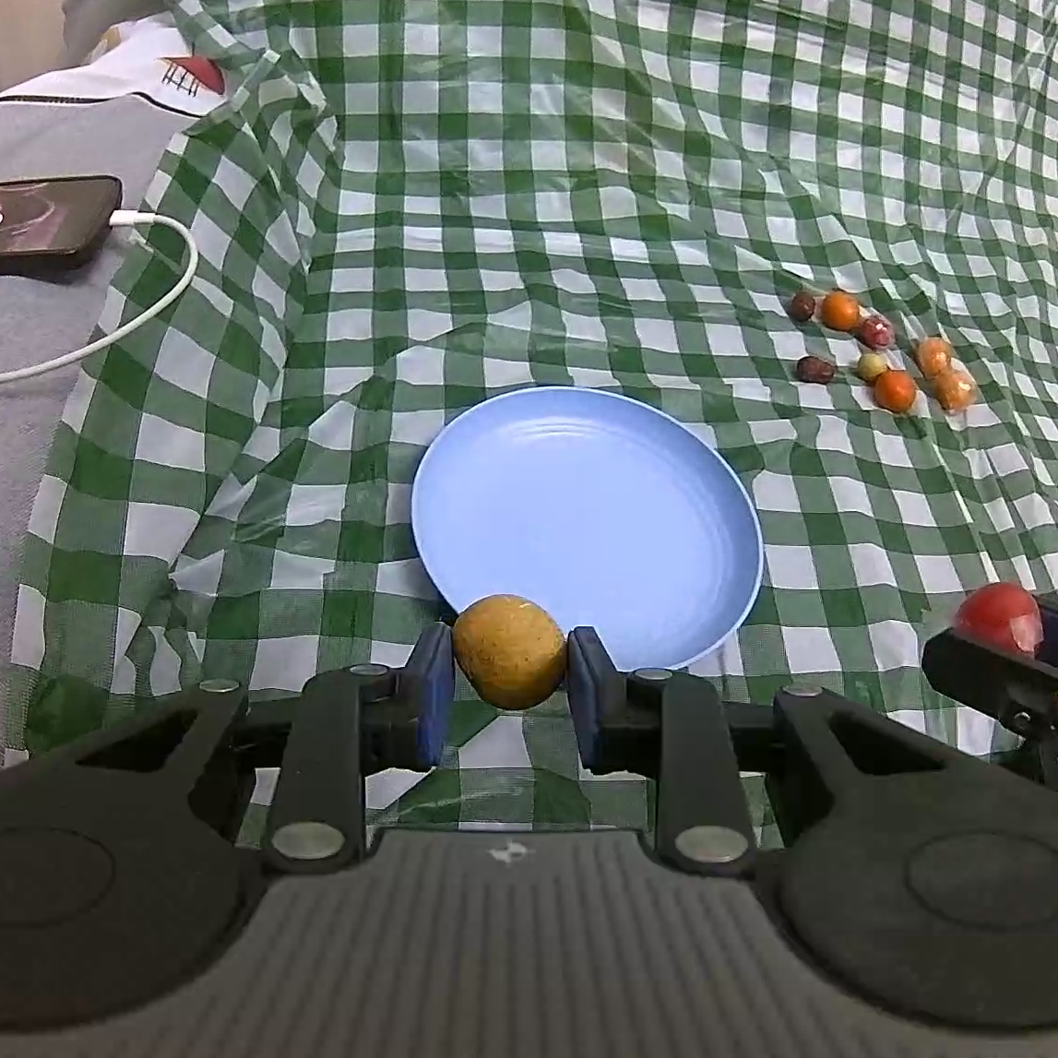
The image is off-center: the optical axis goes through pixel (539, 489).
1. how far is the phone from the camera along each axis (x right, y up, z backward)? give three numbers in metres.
-0.234, 0.118, -0.252
